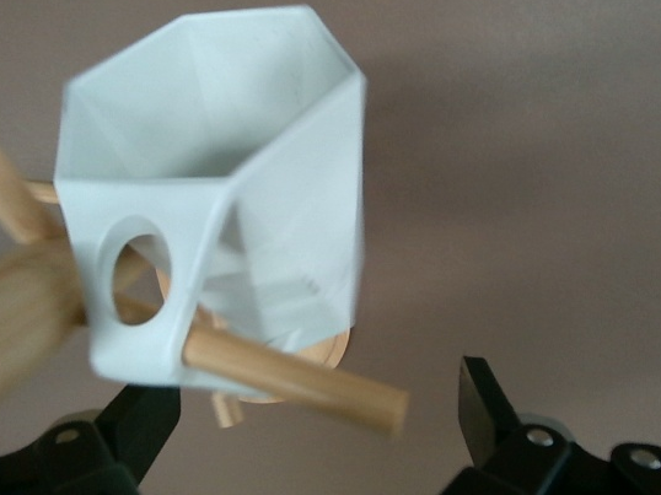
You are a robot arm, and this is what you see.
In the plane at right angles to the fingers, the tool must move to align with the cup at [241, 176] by 1.3 cm to the left and 7.4 cm up.
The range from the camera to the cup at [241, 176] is 10.4 cm.
